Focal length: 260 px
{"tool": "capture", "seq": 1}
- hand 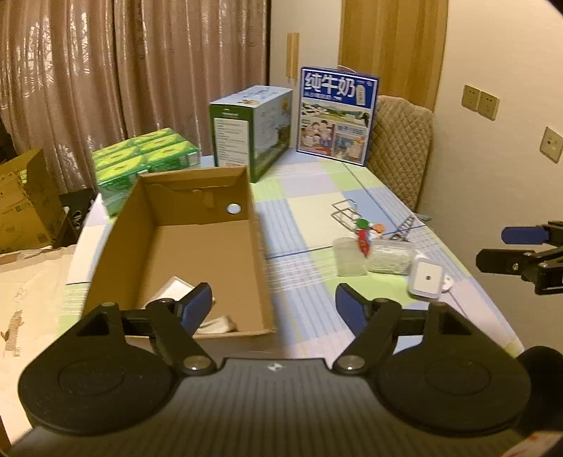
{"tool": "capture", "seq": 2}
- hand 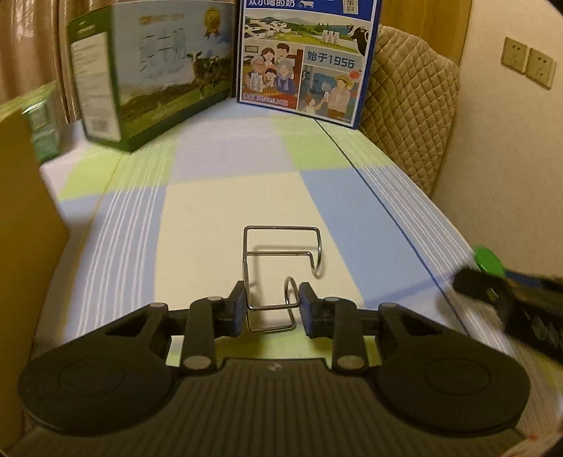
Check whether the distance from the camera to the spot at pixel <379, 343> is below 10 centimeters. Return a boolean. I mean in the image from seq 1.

true

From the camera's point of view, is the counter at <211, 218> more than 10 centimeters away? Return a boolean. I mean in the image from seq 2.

true

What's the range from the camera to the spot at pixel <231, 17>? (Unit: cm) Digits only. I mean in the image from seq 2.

36.5

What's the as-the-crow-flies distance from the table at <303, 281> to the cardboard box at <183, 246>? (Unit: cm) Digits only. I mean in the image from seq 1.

23.6

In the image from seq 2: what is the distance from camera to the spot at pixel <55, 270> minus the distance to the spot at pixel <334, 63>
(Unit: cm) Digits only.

-18.3

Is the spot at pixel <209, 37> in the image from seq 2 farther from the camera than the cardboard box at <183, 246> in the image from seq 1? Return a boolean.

false

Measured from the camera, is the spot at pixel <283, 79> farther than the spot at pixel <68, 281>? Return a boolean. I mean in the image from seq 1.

true

